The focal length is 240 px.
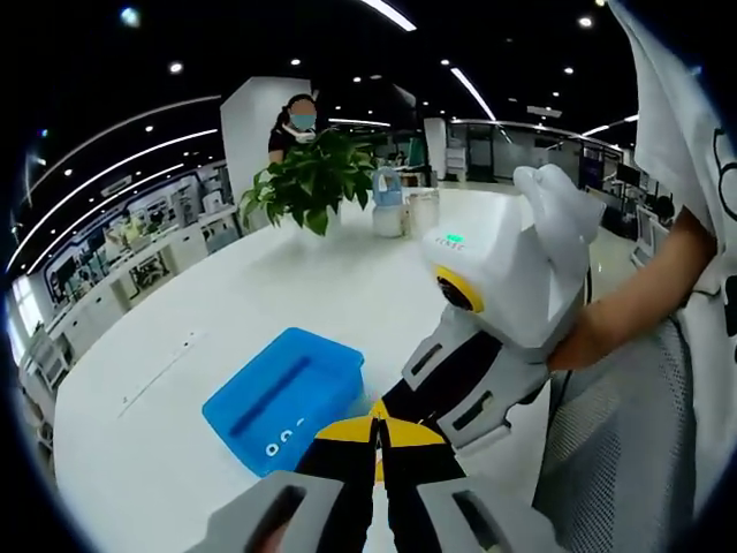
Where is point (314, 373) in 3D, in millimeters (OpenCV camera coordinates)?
(-88, 102, 301)

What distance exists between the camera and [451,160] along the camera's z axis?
17.231 feet

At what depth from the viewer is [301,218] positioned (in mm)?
572

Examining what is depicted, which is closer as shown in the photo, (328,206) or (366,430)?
(366,430)

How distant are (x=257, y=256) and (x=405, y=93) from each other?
1735mm

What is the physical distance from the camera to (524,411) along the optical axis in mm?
217

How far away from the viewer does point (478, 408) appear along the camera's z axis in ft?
0.370

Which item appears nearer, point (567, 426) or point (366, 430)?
point (366, 430)

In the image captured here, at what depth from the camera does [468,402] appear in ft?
0.385

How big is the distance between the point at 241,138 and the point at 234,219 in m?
1.256

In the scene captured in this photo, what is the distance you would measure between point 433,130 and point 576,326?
6.471 m

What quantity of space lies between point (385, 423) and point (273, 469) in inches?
5.50

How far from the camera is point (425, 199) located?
0.594 metres

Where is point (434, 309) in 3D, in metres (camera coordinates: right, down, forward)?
(0.089, 0.021, 0.397)

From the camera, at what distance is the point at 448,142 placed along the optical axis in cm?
501.2

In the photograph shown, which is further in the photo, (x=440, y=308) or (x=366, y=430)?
(x=440, y=308)

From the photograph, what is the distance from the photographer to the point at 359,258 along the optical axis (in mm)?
602
